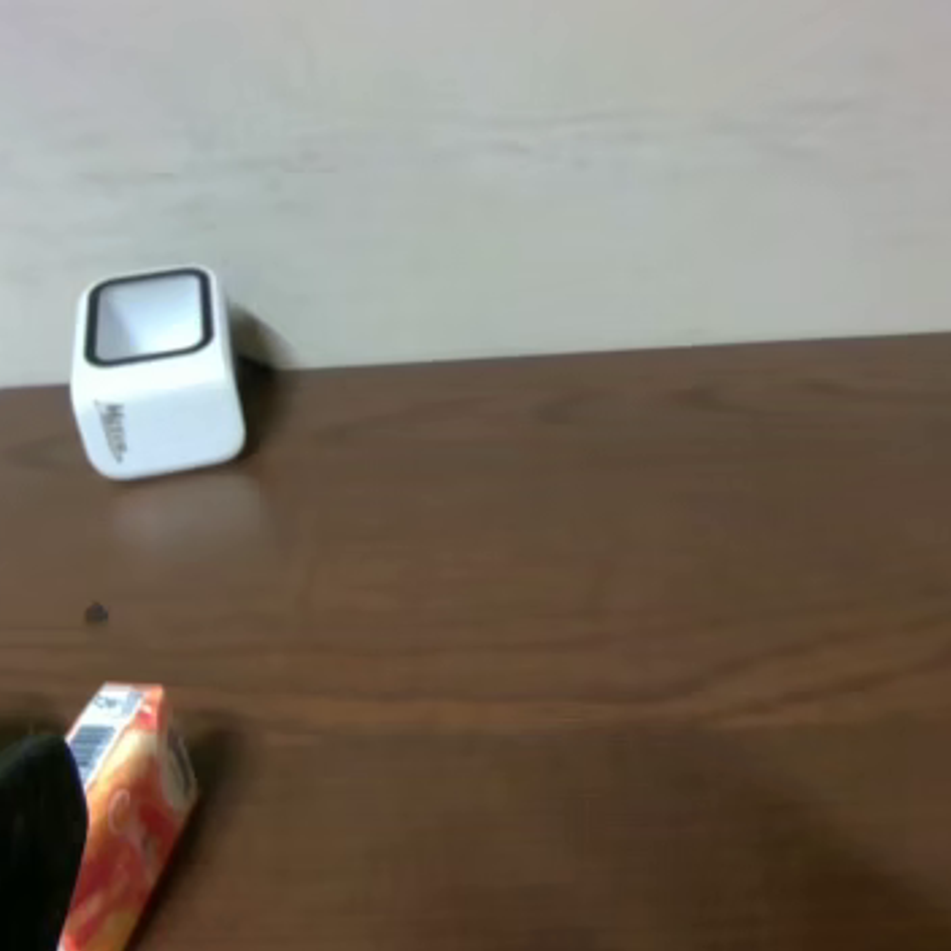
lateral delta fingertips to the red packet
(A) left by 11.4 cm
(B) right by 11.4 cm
A
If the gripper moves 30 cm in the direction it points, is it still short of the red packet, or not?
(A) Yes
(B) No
B
